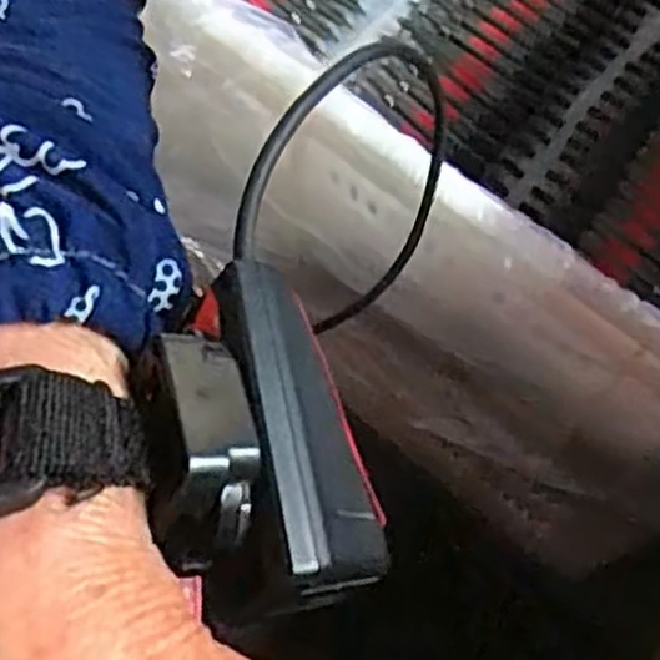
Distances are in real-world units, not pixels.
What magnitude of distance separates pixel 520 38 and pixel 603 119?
0.08 metres

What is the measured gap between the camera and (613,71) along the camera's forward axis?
59.1 centimetres

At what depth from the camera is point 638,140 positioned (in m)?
0.58

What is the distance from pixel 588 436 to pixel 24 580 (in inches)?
12.77

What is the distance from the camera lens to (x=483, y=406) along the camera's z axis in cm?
44.4

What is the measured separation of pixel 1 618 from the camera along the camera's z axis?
0.15 m

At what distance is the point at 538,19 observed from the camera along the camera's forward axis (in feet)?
2.00

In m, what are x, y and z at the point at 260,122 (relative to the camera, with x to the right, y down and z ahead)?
(-0.032, -0.098, 0.426)

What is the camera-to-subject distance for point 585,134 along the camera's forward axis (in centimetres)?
58.2

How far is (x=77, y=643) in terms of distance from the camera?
14.7 cm

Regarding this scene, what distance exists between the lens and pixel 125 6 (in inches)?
9.57

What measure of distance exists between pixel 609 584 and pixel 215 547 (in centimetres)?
29.7

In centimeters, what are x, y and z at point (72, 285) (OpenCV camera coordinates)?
(-4.9, -0.9, 18.3)

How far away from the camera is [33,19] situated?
22.2cm

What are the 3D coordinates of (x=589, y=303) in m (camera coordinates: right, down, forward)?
(0.102, -0.011, 0.353)
